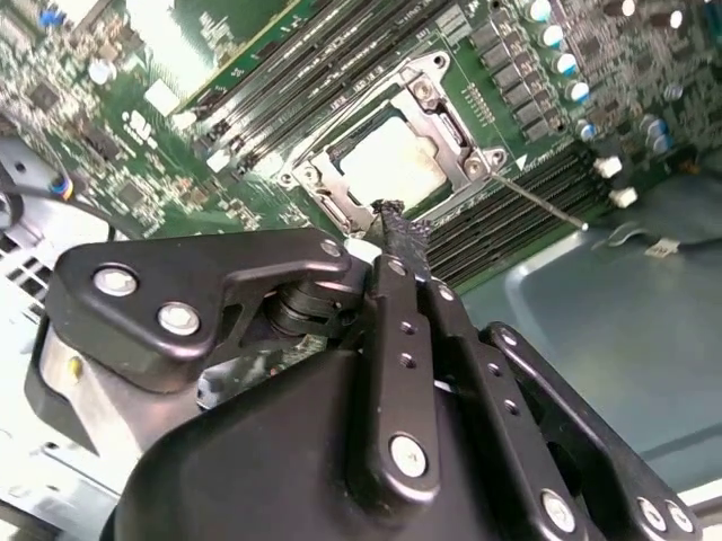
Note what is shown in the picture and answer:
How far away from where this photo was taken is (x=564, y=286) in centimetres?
23.0

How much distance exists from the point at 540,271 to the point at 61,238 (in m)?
0.285

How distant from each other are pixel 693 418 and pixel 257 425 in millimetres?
155

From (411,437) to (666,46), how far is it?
8.83 inches

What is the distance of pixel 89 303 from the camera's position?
0.065 meters

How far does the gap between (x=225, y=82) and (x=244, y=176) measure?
2.06 inches

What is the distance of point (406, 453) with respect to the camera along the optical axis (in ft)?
0.205

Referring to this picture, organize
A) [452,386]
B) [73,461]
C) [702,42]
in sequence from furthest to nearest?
[73,461] > [702,42] > [452,386]

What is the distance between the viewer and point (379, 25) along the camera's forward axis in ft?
0.639

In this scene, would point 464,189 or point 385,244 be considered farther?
point 464,189

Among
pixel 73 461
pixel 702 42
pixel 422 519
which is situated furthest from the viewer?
pixel 73 461

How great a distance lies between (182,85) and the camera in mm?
212

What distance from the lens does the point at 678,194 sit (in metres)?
0.219

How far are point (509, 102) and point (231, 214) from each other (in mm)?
153

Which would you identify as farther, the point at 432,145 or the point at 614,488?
the point at 432,145

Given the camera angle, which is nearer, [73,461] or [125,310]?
[125,310]

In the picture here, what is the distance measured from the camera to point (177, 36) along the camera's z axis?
0.201m

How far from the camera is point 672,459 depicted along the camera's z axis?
142 mm

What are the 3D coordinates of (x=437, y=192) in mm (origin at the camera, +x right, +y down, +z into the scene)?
(40, -39, 231)

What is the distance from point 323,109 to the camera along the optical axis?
0.702 feet

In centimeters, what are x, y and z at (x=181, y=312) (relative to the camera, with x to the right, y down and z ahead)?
(-2.8, 0.7, 7.1)

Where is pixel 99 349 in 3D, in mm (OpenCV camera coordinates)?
(-39, 12, 68)

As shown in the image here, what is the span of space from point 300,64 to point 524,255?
15.7 centimetres
